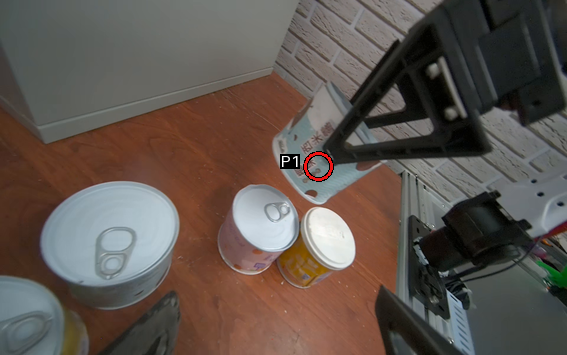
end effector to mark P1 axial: 76 millimeters
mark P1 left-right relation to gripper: right
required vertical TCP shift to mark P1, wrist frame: 33 millimeters up
